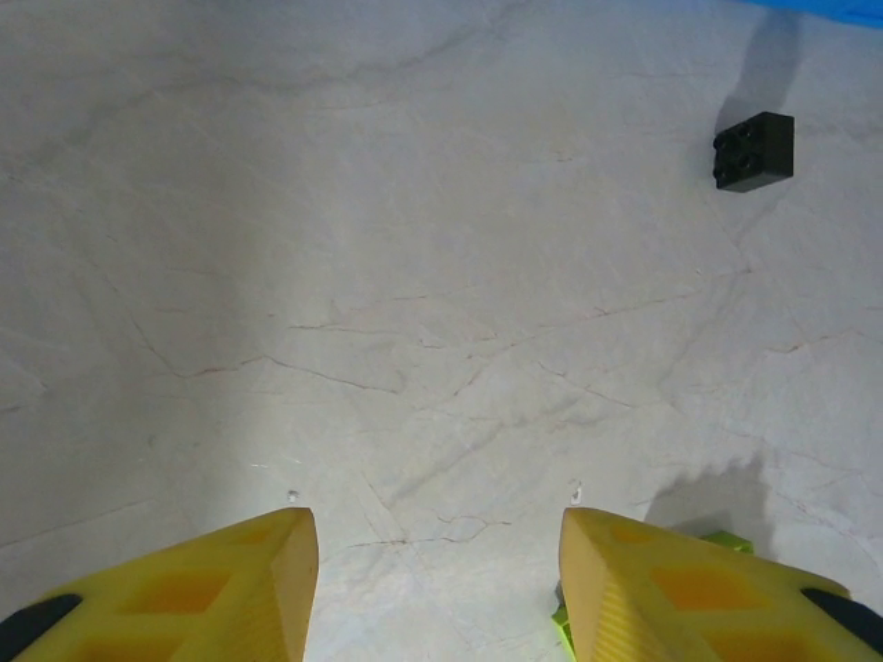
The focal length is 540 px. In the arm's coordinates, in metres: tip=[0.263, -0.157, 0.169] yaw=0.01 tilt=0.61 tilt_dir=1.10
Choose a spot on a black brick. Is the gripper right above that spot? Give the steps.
Black brick: at (755, 151)
Spot straight below the gripper: (330, 439)
Error right in the image ≈ 0.207 m
Error up in the image ≈ 0.139 m
Image right, in the arm's axes = (cos(yaw), sin(yaw)) = (cos(0.01), sin(0.01)) = (1.000, 0.010)
Image up, in the arm's axes = (-sin(yaw), cos(yaw)) = (-0.010, 1.000)
Move = error right × image right + error up × image up = 0.207 × (1.000, 0.010) + 0.139 × (-0.010, 1.000) = (0.206, 0.141) m
Goal = tip + move = (0.263, -0.157) + (0.206, 0.141) = (0.469, -0.016) m
Length of the move = √(0.206² + 0.141²) = 0.250 m
Lined up (within 0.02 m)? 0.250 ≥ 0.02, so no
